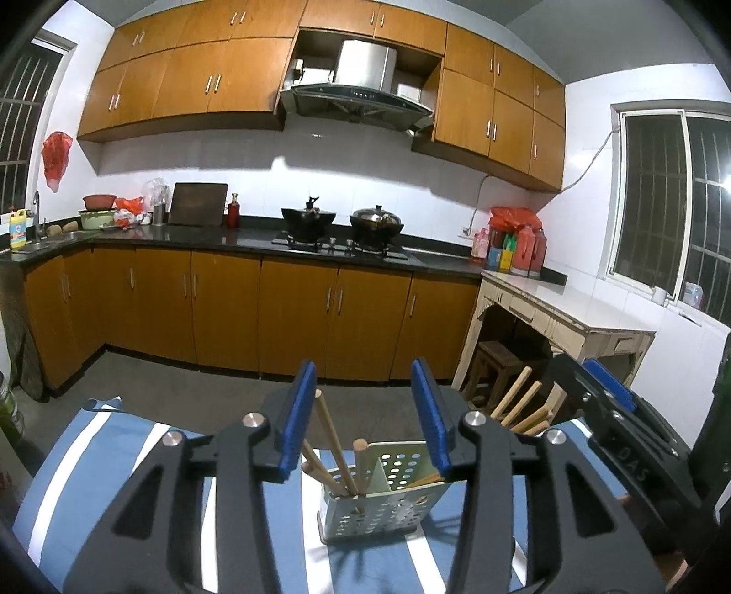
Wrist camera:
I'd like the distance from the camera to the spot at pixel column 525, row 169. Roughly 153.9 centimetres
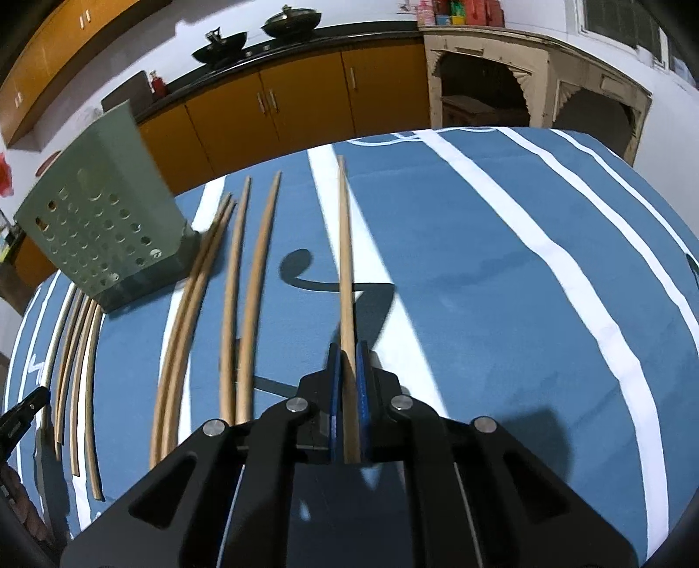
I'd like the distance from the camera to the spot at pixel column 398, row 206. Roughly 20.1 centimetres
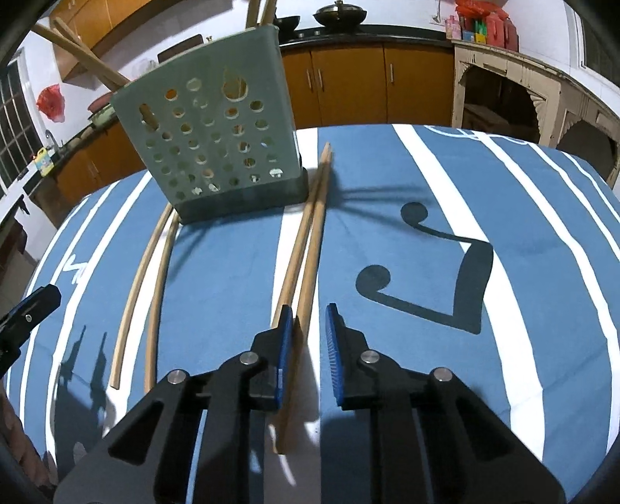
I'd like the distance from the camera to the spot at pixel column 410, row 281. Roughly 13.7 centimetres
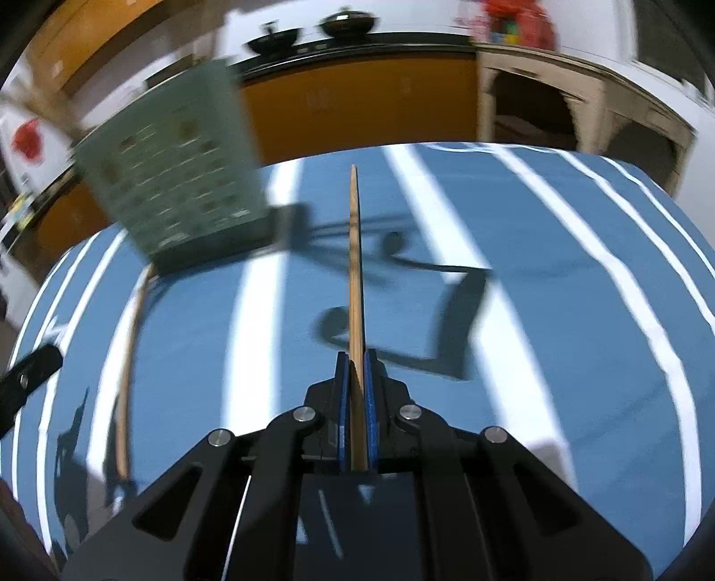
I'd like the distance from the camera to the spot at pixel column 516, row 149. Roughly 28.7 centimetres
